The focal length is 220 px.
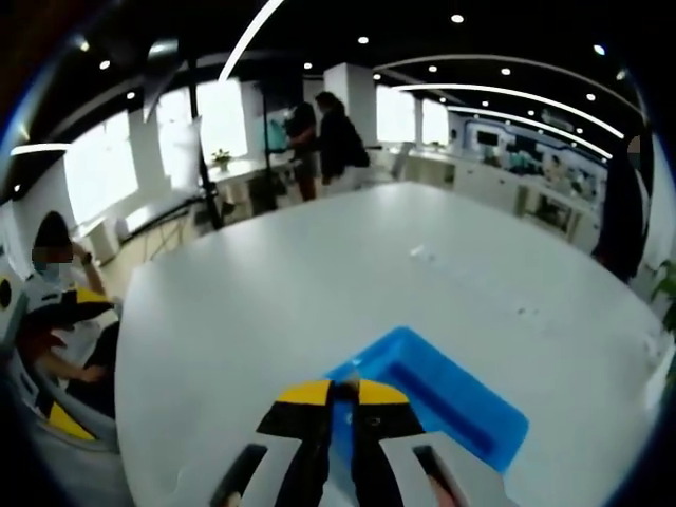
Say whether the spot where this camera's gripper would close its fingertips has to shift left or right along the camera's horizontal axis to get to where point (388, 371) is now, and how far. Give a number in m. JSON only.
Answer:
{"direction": "right", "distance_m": 0.049}

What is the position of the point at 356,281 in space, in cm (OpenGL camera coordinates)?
(2.6, -1.9, -37.2)

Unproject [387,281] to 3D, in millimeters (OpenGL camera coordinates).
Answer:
(77, -20, -369)

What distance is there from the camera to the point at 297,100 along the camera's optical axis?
4.231 feet

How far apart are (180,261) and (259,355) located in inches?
15.28

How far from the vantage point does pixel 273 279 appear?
38.4 cm

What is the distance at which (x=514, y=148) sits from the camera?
9.421 feet

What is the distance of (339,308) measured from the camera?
320mm

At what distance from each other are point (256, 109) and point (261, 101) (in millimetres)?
125

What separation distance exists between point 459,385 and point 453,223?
51.5 cm

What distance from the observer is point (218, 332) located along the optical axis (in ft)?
0.924

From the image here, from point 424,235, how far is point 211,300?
476mm

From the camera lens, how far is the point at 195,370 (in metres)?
0.225

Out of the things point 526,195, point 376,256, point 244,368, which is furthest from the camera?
point 526,195

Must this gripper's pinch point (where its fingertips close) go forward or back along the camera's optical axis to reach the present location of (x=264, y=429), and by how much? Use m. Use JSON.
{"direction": "back", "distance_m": 0.069}

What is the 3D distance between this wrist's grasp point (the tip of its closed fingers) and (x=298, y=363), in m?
0.140

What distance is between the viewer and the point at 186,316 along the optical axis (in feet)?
1.005

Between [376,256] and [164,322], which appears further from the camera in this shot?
[376,256]

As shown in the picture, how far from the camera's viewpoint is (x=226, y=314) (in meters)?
0.312

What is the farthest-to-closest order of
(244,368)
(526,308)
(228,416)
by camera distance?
1. (526,308)
2. (244,368)
3. (228,416)

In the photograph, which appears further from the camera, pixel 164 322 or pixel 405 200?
pixel 405 200

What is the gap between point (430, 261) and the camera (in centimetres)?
41.5

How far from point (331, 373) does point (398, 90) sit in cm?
519.6

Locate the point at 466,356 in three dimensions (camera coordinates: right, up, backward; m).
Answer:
(0.158, -0.109, -0.236)

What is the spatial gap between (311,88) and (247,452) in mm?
4626

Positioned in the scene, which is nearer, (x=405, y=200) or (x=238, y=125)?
(x=405, y=200)

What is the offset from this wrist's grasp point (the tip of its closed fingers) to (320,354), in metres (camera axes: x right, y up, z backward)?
(-0.028, -0.040, -0.131)
